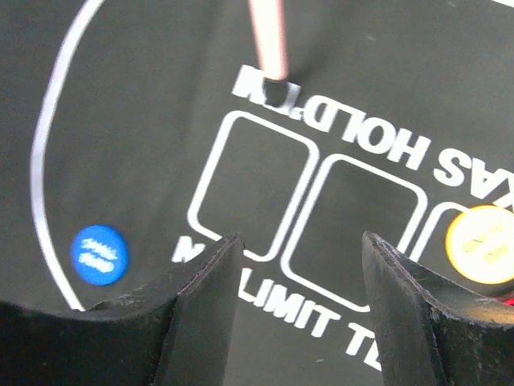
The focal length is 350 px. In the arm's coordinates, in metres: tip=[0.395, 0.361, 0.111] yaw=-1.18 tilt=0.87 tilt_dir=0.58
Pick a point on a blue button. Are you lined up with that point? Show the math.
Blue button: pixel (99, 253)
Going straight down, the gripper lands at: (331, 241)
Gap right in the image ≈ -0.186 m
Gap up in the image ≈ -0.014 m
Image right, in the arm's axes = (cos(yaw), sin(yaw)) = (cos(-1.18), sin(-1.18)) = (0.381, -0.925)
Image up, in the arm's axes = (-sin(yaw), cos(yaw)) = (0.925, 0.381)
Move = gap right * image right + gap up * image up = -0.186 * (0.381, -0.925) + (-0.014) * (0.925, 0.381) = (-0.084, 0.167) m
Goal = tip + move = (0.395, 0.361) + (-0.084, 0.167) = (0.311, 0.528) m
Length of the move = sqrt((-0.084)^2 + 0.167^2) = 0.187 m
Lined up (within 0.02 m)? 0.187 >= 0.02, so no
